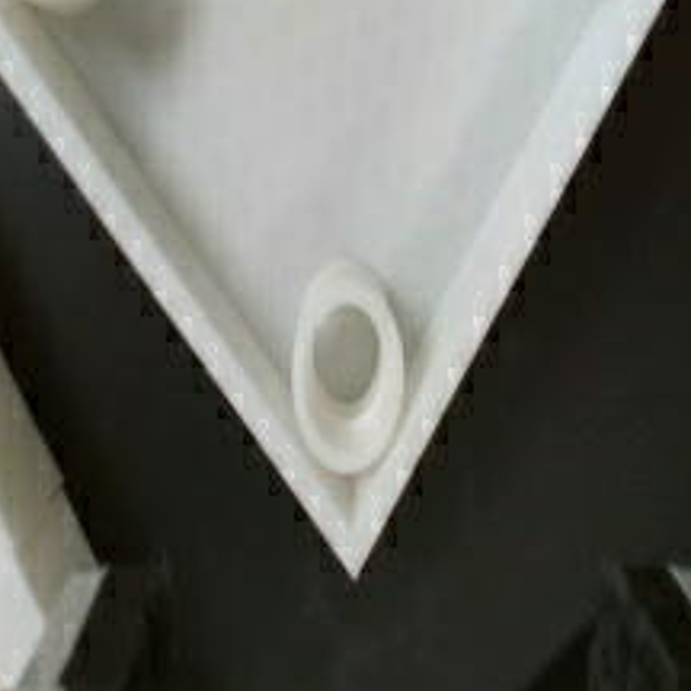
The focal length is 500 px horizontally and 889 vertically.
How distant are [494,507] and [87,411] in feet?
0.470

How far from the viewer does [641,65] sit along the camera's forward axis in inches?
6.54

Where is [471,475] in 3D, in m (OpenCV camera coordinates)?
(0.045, 0.026, 0.181)

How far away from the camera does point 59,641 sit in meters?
0.070

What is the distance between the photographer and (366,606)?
0.186m

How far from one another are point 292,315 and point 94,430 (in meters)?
0.071

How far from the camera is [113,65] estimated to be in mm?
160

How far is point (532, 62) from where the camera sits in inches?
6.47

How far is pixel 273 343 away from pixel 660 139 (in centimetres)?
13.7

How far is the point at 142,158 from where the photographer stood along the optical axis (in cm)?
16.4

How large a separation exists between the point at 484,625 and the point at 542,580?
0.91 inches

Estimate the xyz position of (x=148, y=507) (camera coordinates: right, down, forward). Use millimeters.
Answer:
(-69, 32, 178)

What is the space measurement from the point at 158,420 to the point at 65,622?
10.6cm

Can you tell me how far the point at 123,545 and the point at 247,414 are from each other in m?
0.063

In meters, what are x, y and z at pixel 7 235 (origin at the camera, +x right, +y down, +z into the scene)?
(-0.109, -0.020, 0.165)

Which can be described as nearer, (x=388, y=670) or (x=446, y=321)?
(x=446, y=321)

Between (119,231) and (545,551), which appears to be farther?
(545,551)

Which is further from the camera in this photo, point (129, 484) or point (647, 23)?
point (129, 484)

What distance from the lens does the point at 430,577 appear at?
186 mm

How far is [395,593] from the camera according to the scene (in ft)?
0.610

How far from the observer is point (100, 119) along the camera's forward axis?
16.1 centimetres
